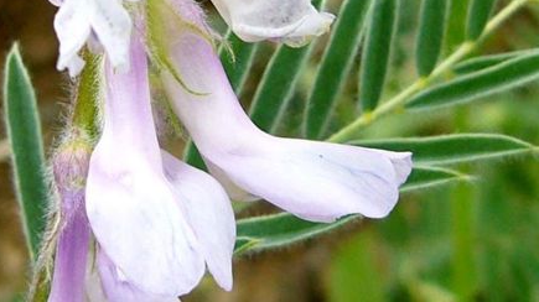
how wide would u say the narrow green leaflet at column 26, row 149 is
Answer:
0.2 cm
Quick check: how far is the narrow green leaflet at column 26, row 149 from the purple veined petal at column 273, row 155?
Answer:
3.3 cm
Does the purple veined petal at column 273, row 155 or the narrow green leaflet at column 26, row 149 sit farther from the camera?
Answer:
the narrow green leaflet
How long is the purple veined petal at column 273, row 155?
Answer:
1.8 cm
